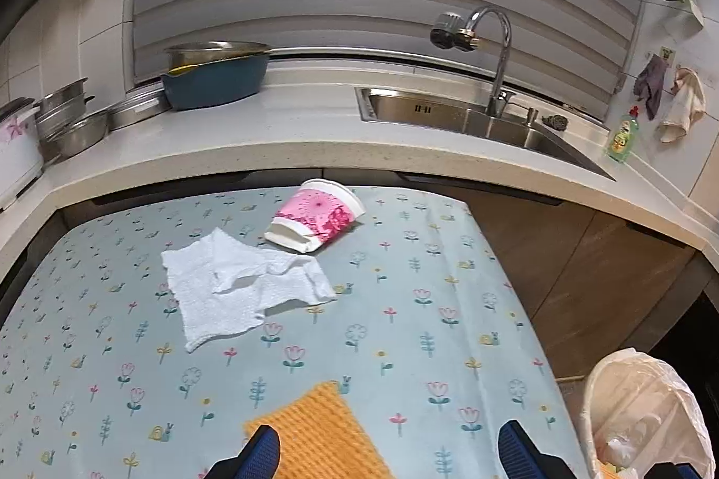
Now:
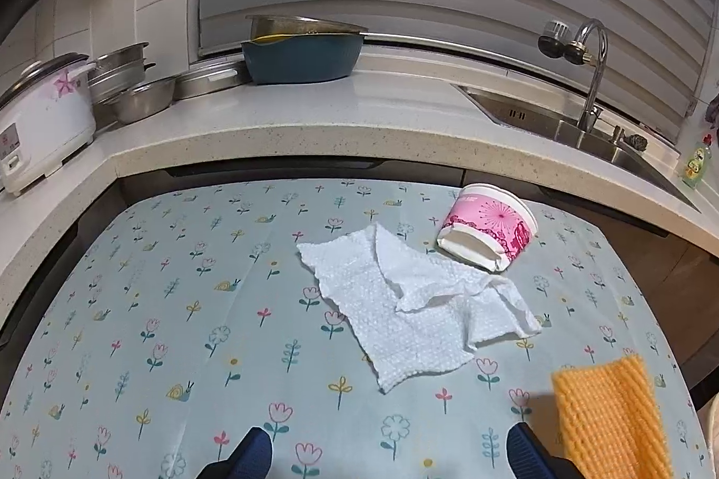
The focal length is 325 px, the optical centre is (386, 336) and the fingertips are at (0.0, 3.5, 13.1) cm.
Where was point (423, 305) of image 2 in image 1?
[231, 286]
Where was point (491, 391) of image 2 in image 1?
[269, 348]
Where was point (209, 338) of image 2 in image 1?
[99, 325]
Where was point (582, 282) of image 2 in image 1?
[410, 252]
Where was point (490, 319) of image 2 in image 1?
[279, 291]
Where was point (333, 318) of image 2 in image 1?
[173, 303]
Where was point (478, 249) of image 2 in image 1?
[291, 236]
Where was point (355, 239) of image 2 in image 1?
[203, 243]
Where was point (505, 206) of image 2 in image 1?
[327, 195]
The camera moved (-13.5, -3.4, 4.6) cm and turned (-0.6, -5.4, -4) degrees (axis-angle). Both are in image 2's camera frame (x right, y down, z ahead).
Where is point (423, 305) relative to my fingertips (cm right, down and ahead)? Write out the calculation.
Match in image 1: (231, 286)
Lens distortion: too large to triangulate
Depth ≈ 22.8 cm
Right of the camera = (x - centre x) · depth / focal length = (423 - 386) · 22.8 / 325 = 2.6 cm
Down from the camera = (y - centre y) · depth / focal length = (305 - 336) · 22.8 / 325 = -2.2 cm
Offset = (right, down, depth) - fingertips = (2.6, -2.2, 22.8) - (0.0, 3.5, 13.1) = (2.6, -5.7, 9.7) cm
Is that point where the fingertips would close? no
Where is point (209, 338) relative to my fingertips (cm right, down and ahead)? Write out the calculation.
Match in image 1: (99, 325)
Lens distortion: too large to triangulate
Depth ≈ 20.6 cm
Right of the camera ≈ -12.6 cm
Down from the camera ≈ 0.1 cm
Offset = (right, down, depth) - fingertips = (-12.6, 0.1, 20.6) - (0.0, 3.5, 13.1) = (-12.6, -3.4, 7.5) cm
Is that point where the fingertips would close? no
